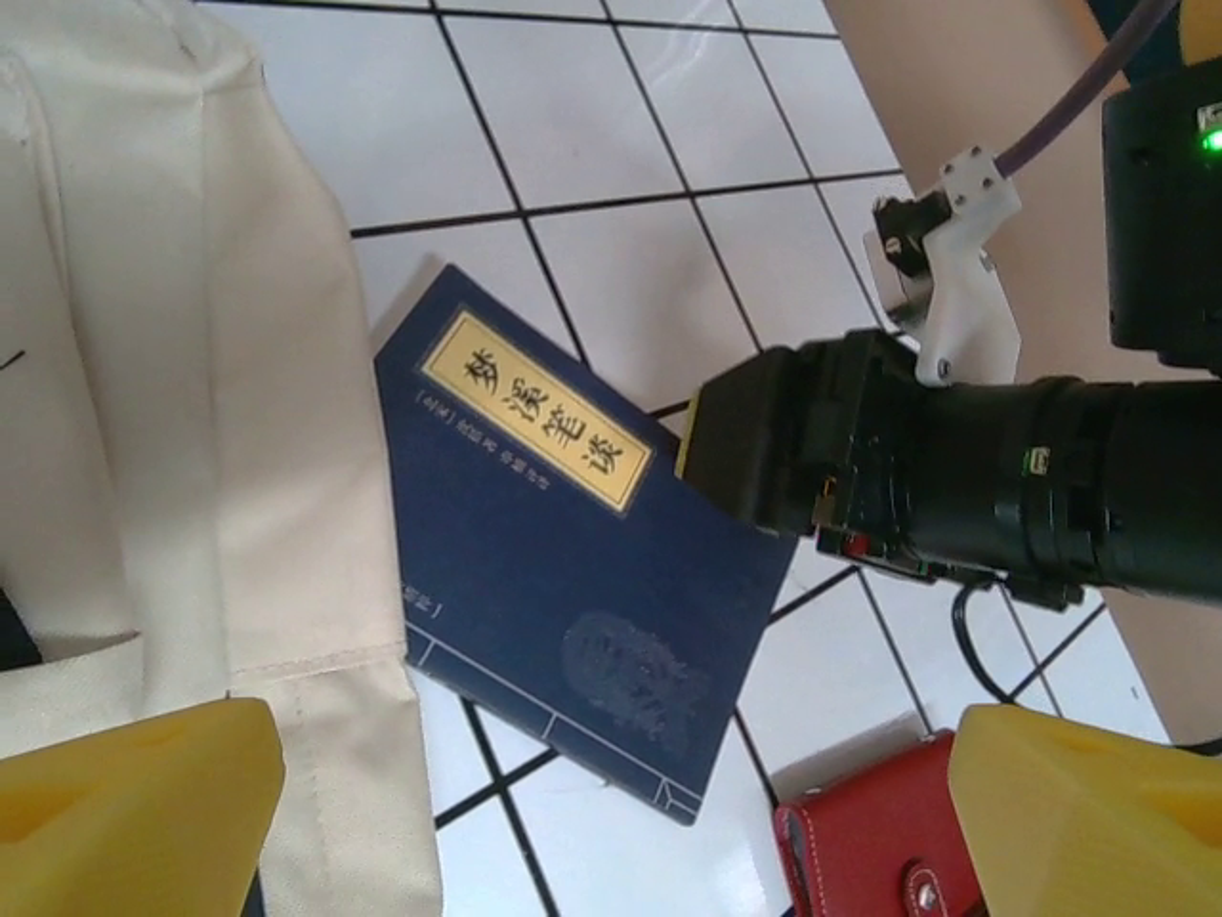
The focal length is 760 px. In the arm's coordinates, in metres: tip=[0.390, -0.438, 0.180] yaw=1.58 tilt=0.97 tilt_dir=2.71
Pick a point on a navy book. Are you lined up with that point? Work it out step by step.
Navy book: pixel (583, 597)
Where the gripper would land if lowered straight down: (340, 751)
Error right in the picture ≈ 0.079 m
Error up in the picture ≈ 0.052 m
Picture right, in the arm's axes = (cos(yaw), sin(yaw)) = (cos(1.58), sin(1.58)) = (-0.009, 1.000)
Picture up, in the arm's axes = (-sin(yaw), cos(yaw)) = (-1.000, -0.009)
Move = error right × picture right + error up × picture up = 0.079 × (-0.009, 1.000) + 0.052 × (-1.000, -0.009) = (-0.053, 0.079) m
Goal = tip + move = (0.390, -0.438) + (-0.053, 0.079) = (0.337, -0.359) m
Length of the move = √((-0.053)² + 0.079²) = 0.095 m
Lined up (within 0.02 m)? 0.095 ≥ 0.02, so no
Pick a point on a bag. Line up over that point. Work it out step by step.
Bag: pixel (871, 845)
Where the gripper would land if lowered straight down: (340, 751)
Error right in the picture ≈ 0.210 m
Error up in the picture ≈ -0.035 m
Picture right, in the arm's axes = (cos(yaw), sin(yaw)) = (cos(1.58), sin(1.58)) = (-0.009, 1.000)
Picture up, in the arm's axes = (-sin(yaw), cos(yaw)) = (-1.000, -0.009)
Move = error right × picture right + error up × picture up = 0.210 × (-0.009, 1.000) + (-0.035) × (-1.000, -0.009) = (0.033, 0.210) m
Goal = tip + move = (0.390, -0.438) + (0.033, 0.210) = (0.423, -0.228) m
Length of the move = √(0.033² + 0.210²) = 0.213 m
Lined up to begin with (within 0.02 m)? 0.213 ≥ 0.02, so no
